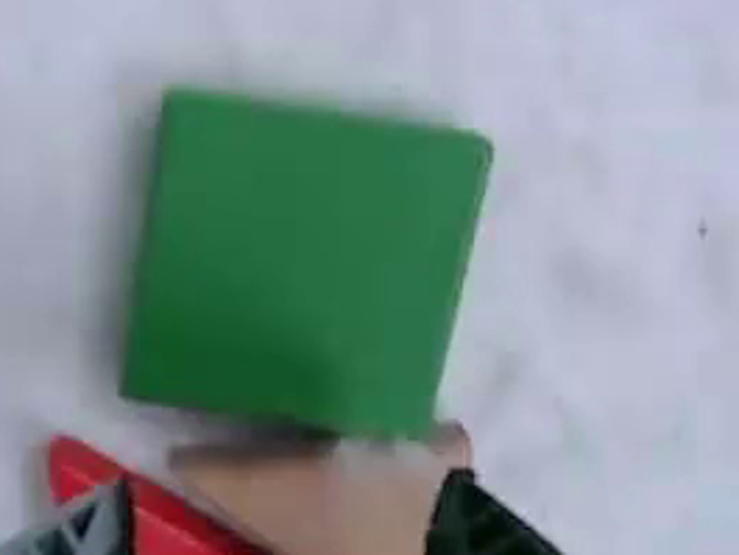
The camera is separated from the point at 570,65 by 5.5 inches.
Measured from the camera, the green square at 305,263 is 5.3 inches away.
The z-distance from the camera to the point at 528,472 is 6.0 inches.
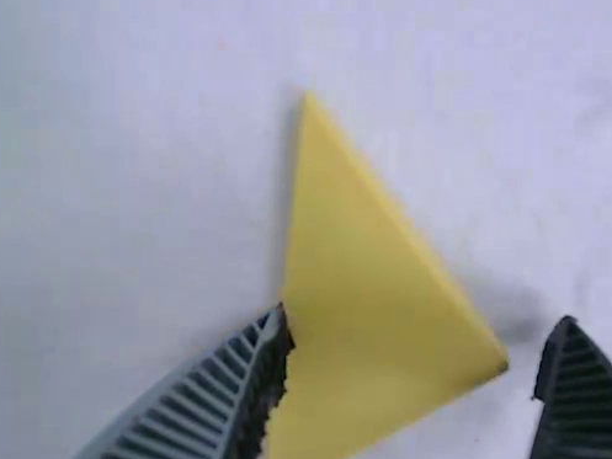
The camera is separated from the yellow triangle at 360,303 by 4.7 inches.
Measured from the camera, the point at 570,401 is 3.7 inches away.
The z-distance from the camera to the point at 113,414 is 5.4 inches.
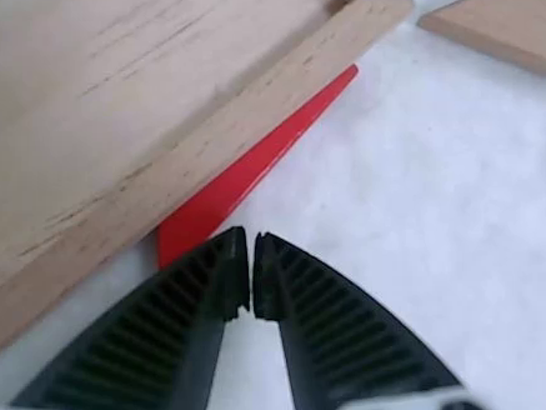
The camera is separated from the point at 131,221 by 4.9 inches.
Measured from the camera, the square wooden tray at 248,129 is 4.9 inches away.
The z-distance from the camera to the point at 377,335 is 3.7 inches.
